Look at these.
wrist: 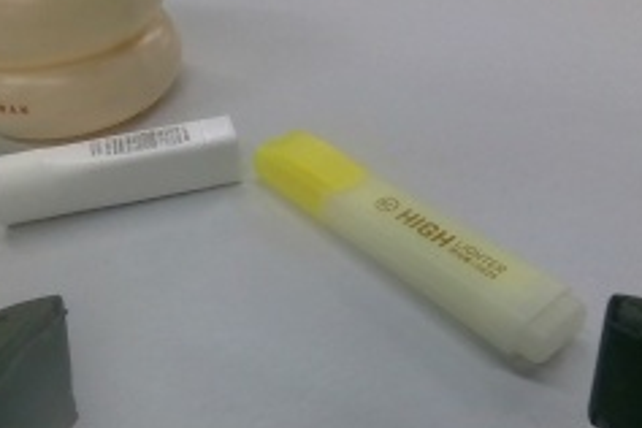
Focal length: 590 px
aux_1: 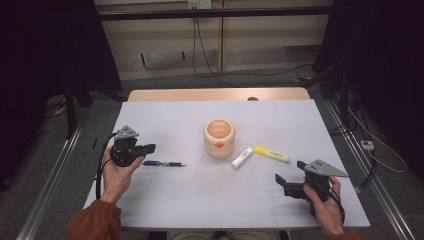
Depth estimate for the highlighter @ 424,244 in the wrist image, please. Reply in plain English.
About 0.168 m from the camera.
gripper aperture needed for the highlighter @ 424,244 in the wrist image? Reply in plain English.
It measures about 0.021 m.
